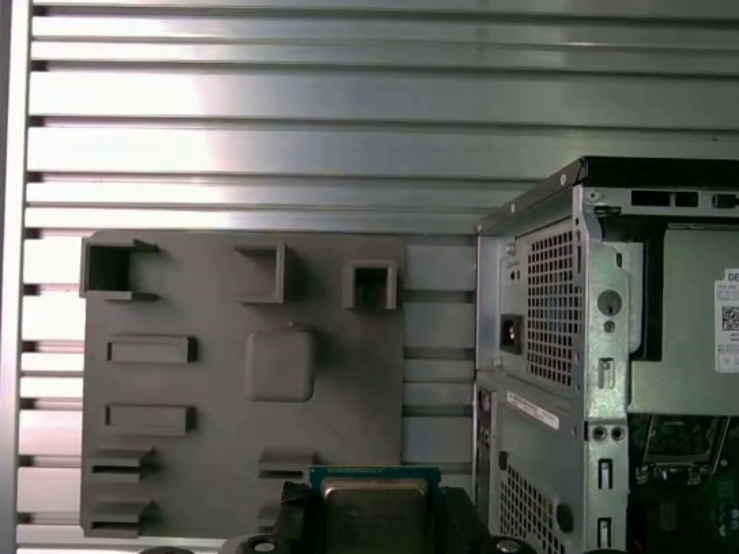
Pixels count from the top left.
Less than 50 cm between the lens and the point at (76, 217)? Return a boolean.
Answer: true
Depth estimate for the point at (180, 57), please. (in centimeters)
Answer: roughly 38 cm
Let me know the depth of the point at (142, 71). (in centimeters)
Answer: roughly 38 cm
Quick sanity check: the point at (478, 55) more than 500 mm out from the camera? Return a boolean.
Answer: false
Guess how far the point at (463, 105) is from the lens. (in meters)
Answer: roughly 0.39 m
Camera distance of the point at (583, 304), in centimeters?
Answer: roughly 21 cm
